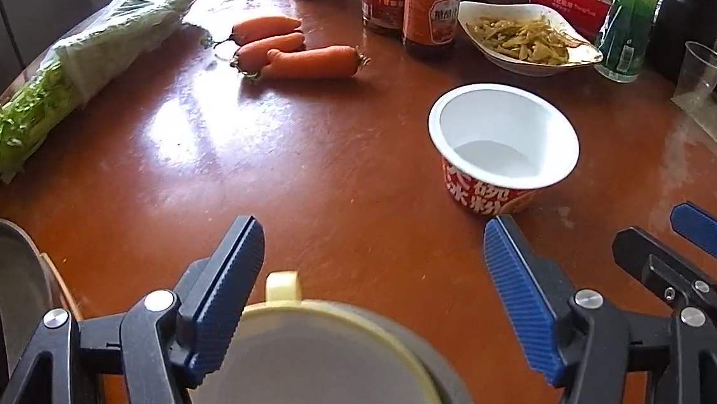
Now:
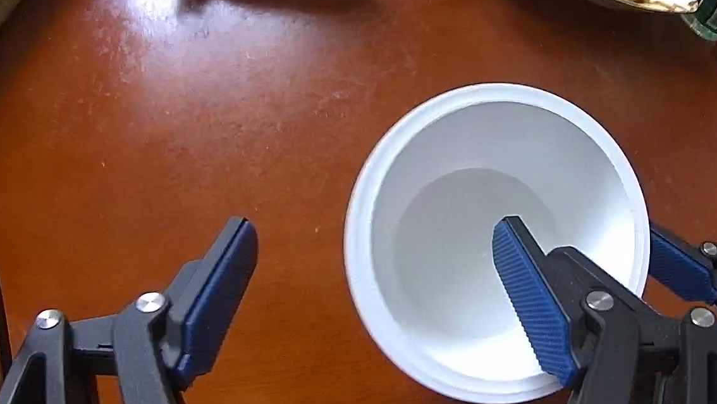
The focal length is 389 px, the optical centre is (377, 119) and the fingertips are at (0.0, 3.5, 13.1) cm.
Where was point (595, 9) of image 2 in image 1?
[527, 78]
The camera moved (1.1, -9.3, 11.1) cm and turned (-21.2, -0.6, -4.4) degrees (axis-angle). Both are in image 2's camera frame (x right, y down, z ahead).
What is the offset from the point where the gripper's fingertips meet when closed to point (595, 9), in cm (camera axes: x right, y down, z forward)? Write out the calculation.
Match in image 1: (527, 78)
Lens distortion: too large to triangulate
Depth by eye ~ 25.6 cm
Right of the camera ~ 16.8 cm
Down from the camera ~ -8.4 cm
From the fingertips = (right, down, depth) - fingertips = (16.8, -8.4, 25.6) - (0.0, 3.5, 13.1) = (16.8, -11.9, 12.5) cm
Would the fingertips close on that exact spot? no
